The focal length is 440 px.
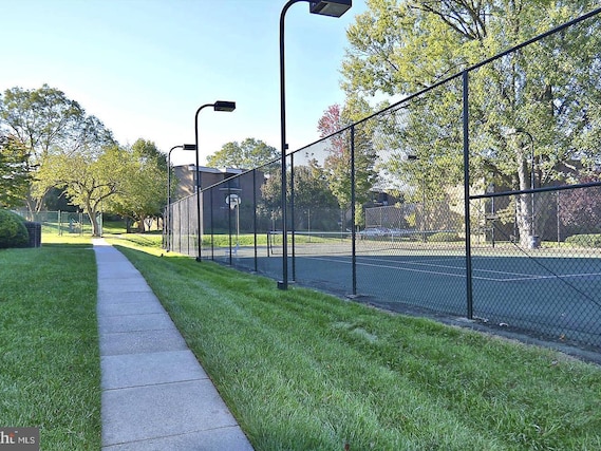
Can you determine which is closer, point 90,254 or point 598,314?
point 598,314

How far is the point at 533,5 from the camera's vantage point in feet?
56.0

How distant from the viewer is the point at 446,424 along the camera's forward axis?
2.41 meters

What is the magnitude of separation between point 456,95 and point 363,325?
36.9ft

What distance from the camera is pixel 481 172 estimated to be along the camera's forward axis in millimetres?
13235

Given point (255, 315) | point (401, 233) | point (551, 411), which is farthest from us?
point (401, 233)

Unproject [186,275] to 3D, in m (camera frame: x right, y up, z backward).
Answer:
(-2.46, -1.07, -9.51)

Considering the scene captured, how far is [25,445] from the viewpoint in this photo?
2209 mm

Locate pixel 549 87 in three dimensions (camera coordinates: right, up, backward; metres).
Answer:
(7.88, 4.37, -13.79)

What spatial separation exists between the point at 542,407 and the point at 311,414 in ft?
4.53

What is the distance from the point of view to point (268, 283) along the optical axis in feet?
26.6

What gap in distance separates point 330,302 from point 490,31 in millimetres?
16922

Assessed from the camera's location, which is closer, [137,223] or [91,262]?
[91,262]

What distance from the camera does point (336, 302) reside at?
593 cm

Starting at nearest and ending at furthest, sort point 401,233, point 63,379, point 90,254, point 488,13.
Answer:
point 63,379, point 401,233, point 90,254, point 488,13

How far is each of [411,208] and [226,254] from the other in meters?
8.67

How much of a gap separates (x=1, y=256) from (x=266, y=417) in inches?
453

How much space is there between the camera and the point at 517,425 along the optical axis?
2415mm

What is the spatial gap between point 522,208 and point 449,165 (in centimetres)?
377

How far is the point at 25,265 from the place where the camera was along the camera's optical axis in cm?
916

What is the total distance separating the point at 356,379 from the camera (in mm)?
3084

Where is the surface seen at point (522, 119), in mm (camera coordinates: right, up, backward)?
(7302, 3474, -14375)

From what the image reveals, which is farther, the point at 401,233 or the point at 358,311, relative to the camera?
the point at 401,233
